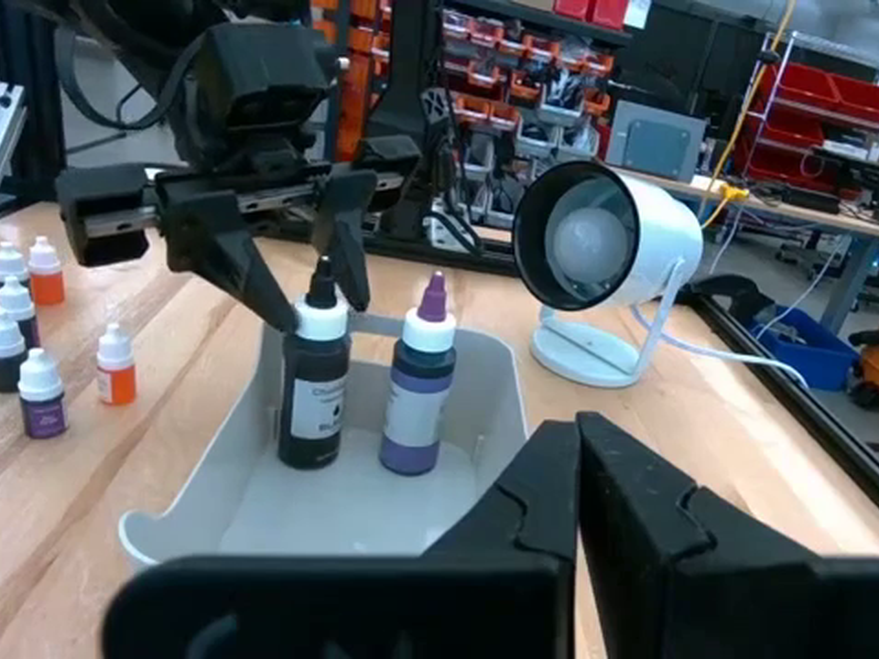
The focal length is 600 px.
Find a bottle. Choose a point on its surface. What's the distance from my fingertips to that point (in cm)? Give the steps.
Where the fingertips would meet: at (575, 433), depth ≈ 10.9 cm
Bottle: at (423, 354), depth ≈ 31.1 cm
Ahead = object depth - fingertip depth = 31.1 - 10.9 = 20.2 cm
Right of the fingertips ≈ -5.9 cm
Down from the fingertips ≈ -0.7 cm
Total distance = sqrt(ahead^2 + right^2 + down^2) = sqrt(20.2^2 + (-5.9)^2 + (-0.7)^2) = 21.1 cm
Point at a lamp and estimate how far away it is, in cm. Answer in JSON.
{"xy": [607, 240], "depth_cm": 45.4}
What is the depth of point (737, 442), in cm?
46.8
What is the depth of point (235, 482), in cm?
29.2
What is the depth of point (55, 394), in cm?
30.7
